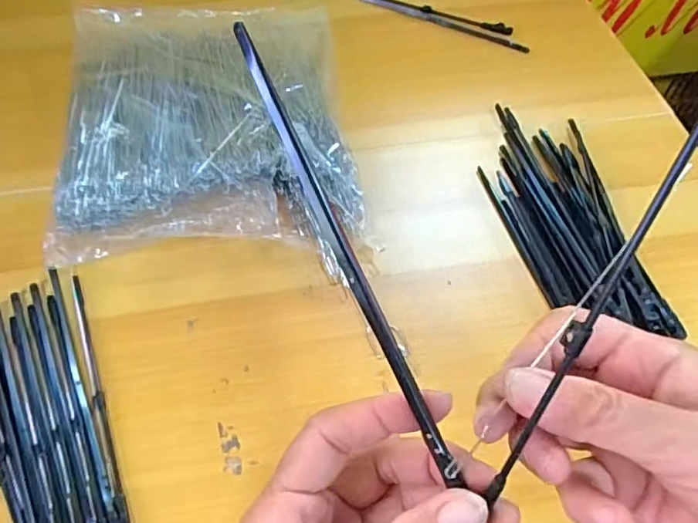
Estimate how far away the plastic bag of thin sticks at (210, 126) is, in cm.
43.6
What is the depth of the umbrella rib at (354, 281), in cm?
18.4
